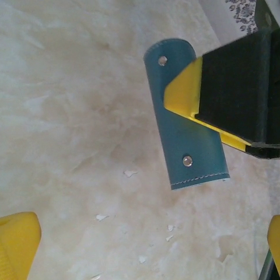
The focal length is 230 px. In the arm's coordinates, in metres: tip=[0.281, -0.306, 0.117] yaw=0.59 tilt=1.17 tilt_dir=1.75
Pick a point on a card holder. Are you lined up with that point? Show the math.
Card holder: pixel (185, 129)
Where the gripper would land if lowered vertically: (52, 246)
Offset right in the image ≈ 0.030 m
Offset up in the image ≈ 0.062 m
Image right, in the arm's axes = (cos(yaw), sin(yaw)) = (cos(0.59), sin(0.59)) = (0.831, 0.556)
Image up, in the arm's axes = (-sin(yaw), cos(yaw)) = (-0.556, 0.831)
Move = offset right · image right + offset up · image up = 0.030 · (0.831, 0.556) + 0.062 · (-0.556, 0.831) = (-0.010, 0.068) m
New position = tip + move = (0.281, -0.306) + (-0.010, 0.068) = (0.271, -0.238) m
Length of the move = √((-0.010)² + 0.068²) = 0.069 m
Lined up (within 0.02 m)? 0.069 ≥ 0.02, so no
